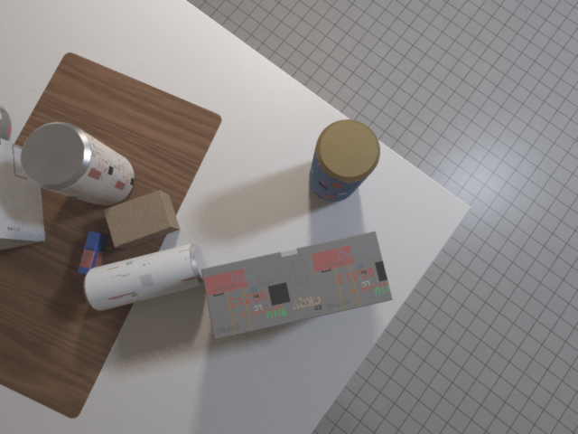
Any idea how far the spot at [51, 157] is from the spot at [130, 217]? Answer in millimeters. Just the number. 105
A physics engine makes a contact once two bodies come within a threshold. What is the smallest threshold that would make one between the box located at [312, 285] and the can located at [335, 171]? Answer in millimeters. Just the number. 53
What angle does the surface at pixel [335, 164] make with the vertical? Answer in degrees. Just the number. 90
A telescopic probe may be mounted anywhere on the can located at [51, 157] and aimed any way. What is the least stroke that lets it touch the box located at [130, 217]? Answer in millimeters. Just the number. 12
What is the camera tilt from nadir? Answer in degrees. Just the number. 8
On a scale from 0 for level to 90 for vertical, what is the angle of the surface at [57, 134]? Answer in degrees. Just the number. 0
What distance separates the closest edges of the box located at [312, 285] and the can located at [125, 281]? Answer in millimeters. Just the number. 18
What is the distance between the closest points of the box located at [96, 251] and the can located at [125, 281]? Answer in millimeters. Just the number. 5
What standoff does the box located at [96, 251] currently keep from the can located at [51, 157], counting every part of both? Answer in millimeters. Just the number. 36
